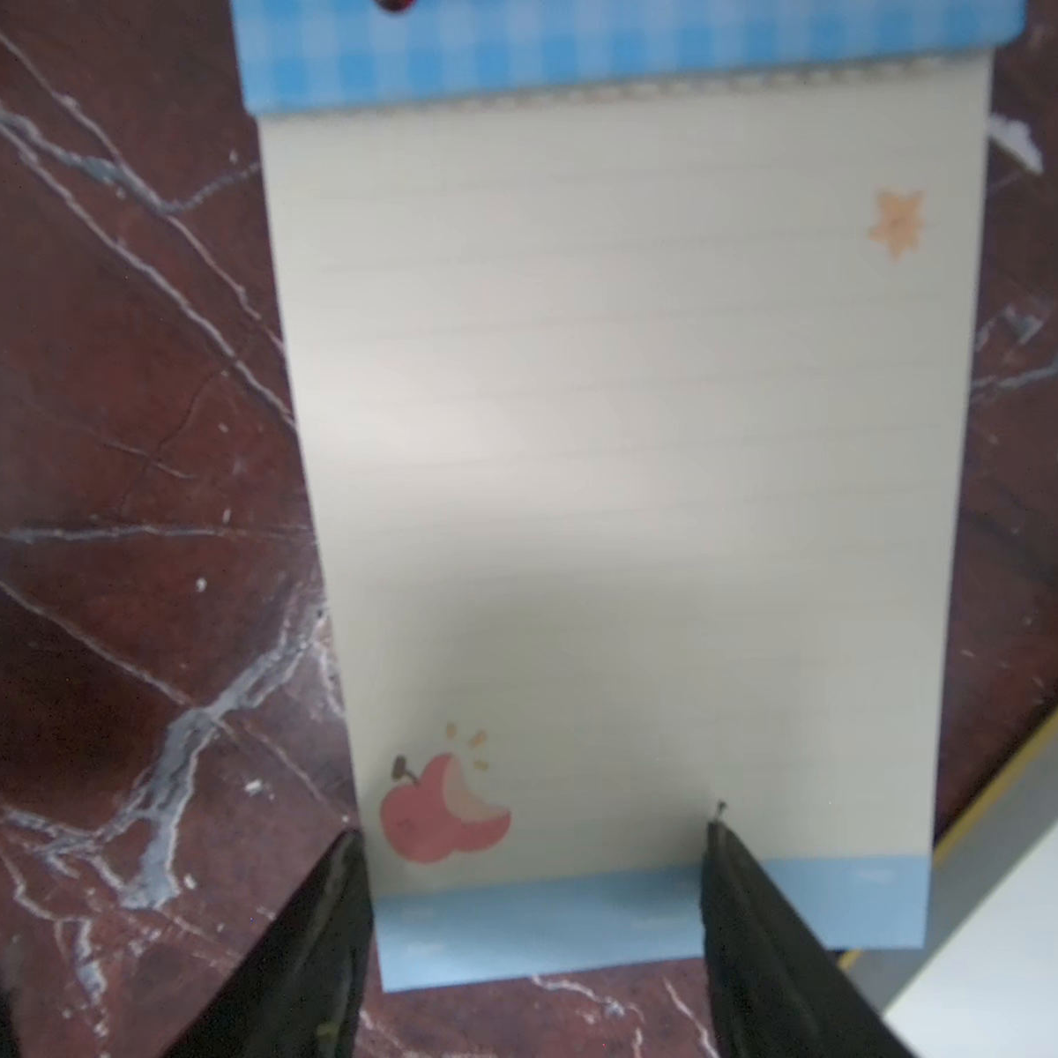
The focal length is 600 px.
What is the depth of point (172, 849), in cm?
11.1
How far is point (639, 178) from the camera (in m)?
0.075
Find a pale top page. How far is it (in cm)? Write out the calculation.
Position in the image: (630, 376)
Endpoints: (624, 95), (693, 861)
Span in pixels = √((693 − 624)² + (861 − 95)²) = 769 px
True span ≈ 10.3 cm
Distance = focal length × true span / span in pixels = 600 × 10.3 / 769 = 8.0 cm
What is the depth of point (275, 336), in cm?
9.4
